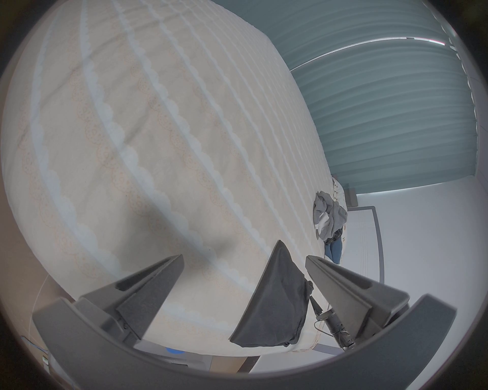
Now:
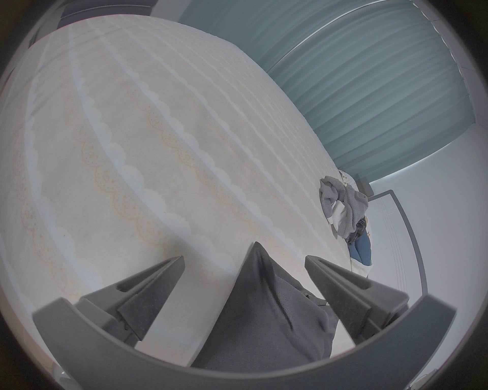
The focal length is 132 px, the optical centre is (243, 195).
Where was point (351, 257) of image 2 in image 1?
[325, 254]
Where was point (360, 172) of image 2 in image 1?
[350, 183]
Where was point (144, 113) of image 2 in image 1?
[236, 159]
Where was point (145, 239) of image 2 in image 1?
[245, 242]
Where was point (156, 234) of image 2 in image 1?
[249, 240]
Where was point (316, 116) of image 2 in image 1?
[324, 124]
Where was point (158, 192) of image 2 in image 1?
[249, 217]
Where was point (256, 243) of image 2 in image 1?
[280, 241]
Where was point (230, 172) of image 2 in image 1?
[274, 200]
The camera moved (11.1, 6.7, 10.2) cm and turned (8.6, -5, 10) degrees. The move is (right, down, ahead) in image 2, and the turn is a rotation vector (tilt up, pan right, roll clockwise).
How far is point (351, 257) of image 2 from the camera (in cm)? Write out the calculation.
Same point in image 1: (325, 254)
Lens distortion: too large to triangulate
Depth by eye ≈ 43.6 cm
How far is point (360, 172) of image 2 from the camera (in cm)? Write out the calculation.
Same point in image 1: (350, 183)
Lens distortion: too large to triangulate
Depth by eye ≈ 123.0 cm
